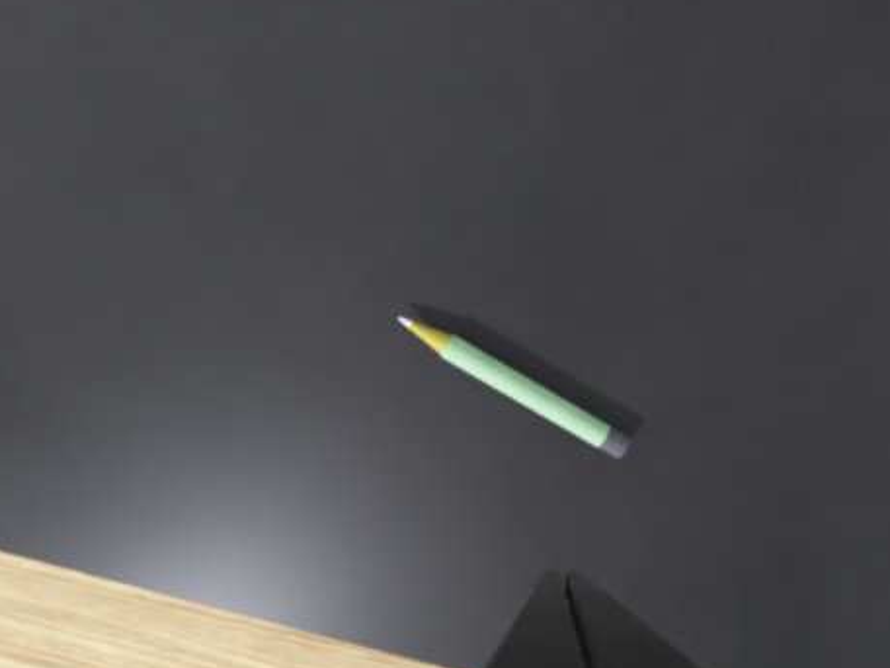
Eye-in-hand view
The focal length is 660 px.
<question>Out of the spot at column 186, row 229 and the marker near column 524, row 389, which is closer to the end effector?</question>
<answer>The marker near column 524, row 389.</answer>
